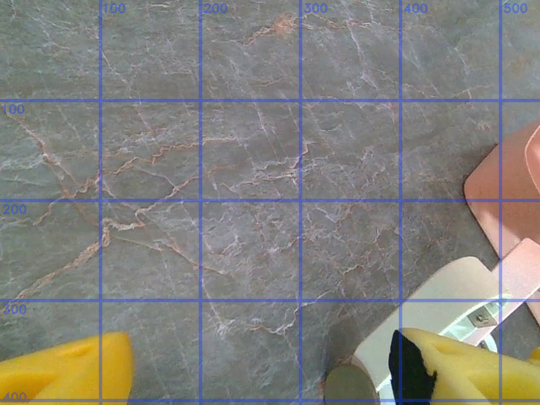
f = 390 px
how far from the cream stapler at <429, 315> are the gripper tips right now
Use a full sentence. The cream stapler at <429, 315> lies roughly 60 mm from the fingertips.
